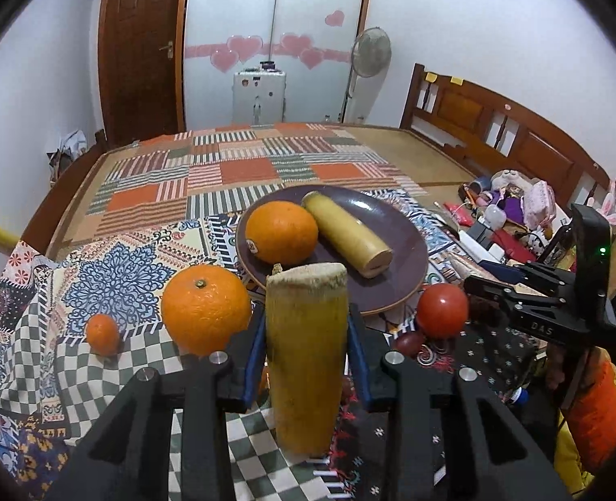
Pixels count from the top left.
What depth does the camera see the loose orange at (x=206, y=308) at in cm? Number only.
14.2

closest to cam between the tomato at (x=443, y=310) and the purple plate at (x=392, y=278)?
tomato

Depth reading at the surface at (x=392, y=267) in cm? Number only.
23.8

